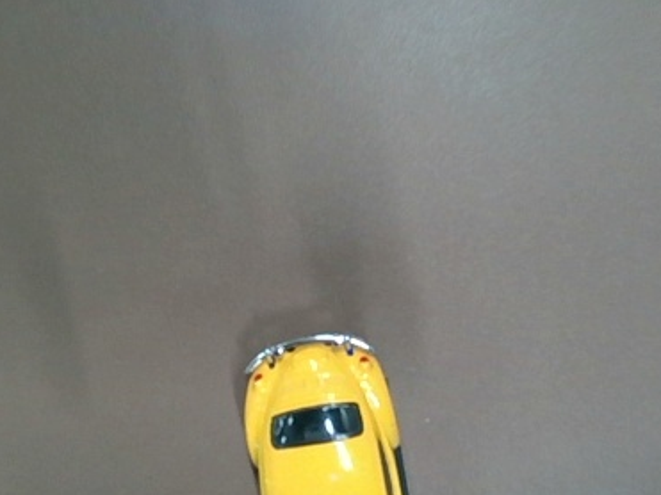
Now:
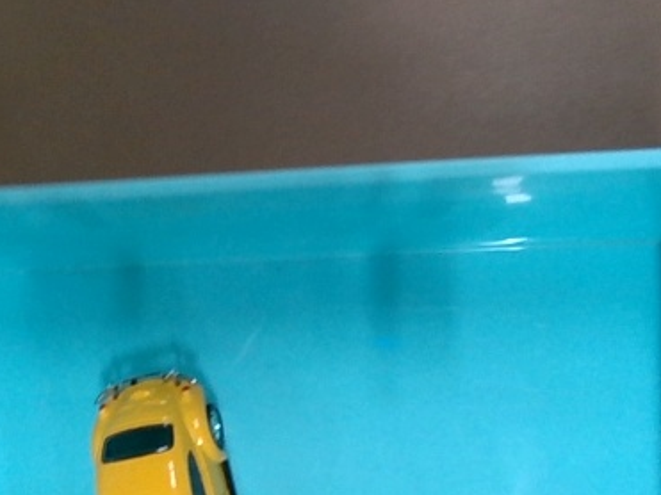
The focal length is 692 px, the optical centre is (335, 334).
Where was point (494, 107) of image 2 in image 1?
out of view
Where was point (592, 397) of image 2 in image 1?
out of view
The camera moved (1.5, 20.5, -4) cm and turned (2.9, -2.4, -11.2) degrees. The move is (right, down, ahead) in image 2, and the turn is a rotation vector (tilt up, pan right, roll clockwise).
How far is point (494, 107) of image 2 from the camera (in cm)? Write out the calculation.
Same point in image 1: out of view, so can't triangulate
Depth ~ 25.8 cm
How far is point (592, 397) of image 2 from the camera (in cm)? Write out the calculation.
Same point in image 1: out of view, so can't triangulate
Depth ~ 25.7 cm
